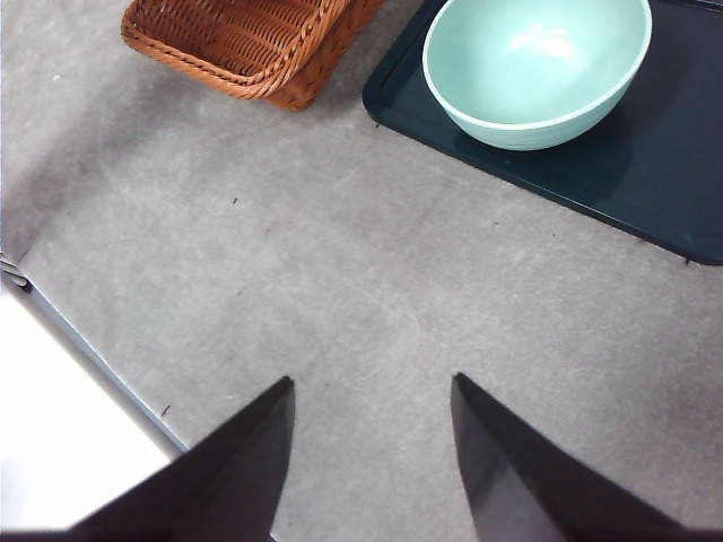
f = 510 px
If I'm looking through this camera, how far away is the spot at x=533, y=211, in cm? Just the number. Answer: 30.8
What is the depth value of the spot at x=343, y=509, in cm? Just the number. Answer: 28.3
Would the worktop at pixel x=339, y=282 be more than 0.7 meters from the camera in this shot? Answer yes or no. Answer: no
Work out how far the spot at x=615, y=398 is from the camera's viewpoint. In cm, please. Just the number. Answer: 25.9
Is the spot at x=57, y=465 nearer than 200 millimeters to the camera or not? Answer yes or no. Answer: no
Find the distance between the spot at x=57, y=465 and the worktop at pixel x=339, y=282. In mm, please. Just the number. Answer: 238
